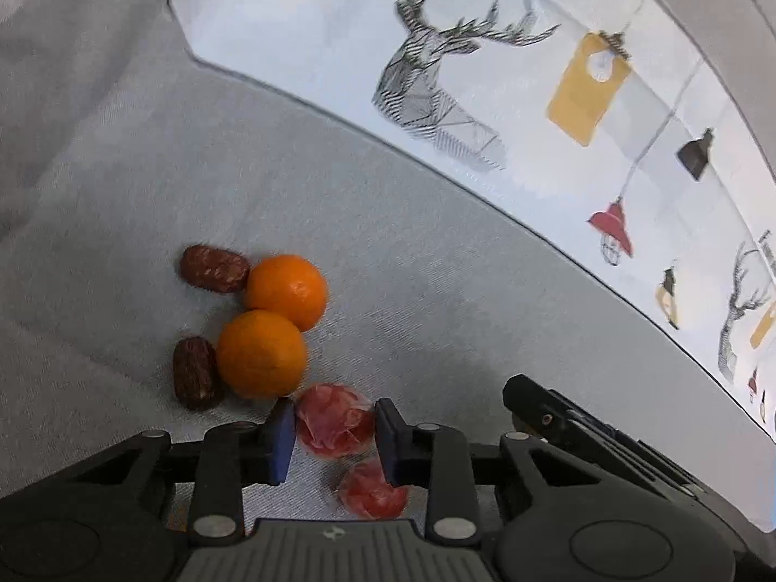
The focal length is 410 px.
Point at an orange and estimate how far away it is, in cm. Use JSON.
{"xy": [259, 349], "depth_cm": 16.2}
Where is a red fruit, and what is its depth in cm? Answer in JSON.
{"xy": [335, 418], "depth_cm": 13.9}
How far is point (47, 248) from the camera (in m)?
0.164
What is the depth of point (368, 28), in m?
0.282
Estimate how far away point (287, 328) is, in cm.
17.3
